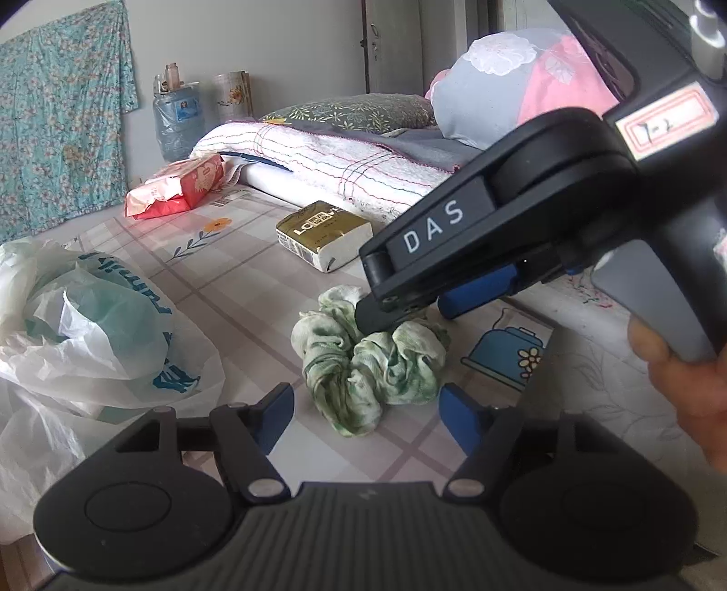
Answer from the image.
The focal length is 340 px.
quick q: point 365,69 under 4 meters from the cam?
yes

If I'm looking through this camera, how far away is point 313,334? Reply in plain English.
About 0.162 meters from the camera.

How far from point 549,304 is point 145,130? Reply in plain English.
I get 2.007 meters.

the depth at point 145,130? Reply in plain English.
1.360 meters.

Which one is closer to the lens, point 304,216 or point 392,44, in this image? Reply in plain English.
Point 304,216.

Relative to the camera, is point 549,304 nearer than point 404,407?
no

